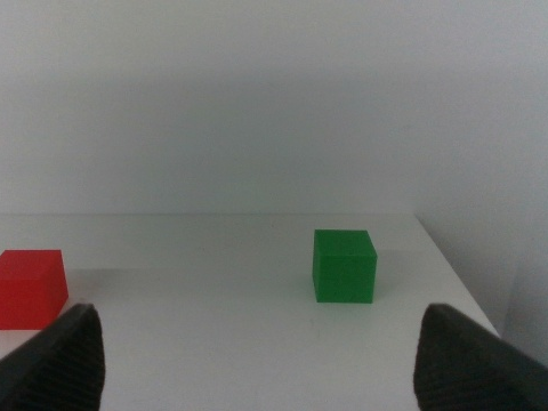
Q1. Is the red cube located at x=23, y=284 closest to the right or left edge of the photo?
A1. left

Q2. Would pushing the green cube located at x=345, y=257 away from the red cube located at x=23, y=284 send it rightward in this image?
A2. yes

